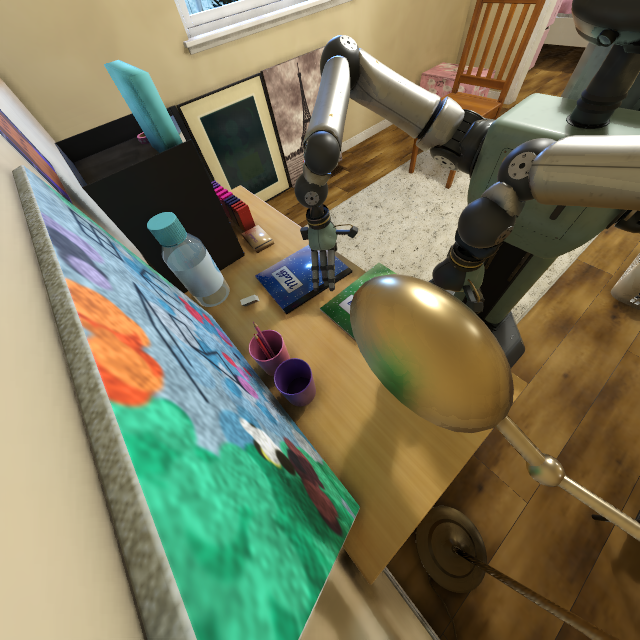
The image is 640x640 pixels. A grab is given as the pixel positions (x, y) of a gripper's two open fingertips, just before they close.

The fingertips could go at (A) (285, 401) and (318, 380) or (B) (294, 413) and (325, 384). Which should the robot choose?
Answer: A

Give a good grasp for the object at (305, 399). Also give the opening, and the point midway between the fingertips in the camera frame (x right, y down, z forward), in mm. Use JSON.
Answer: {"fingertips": [[287, 406], [320, 380]], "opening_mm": 85, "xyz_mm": [-33, 153, 545]}

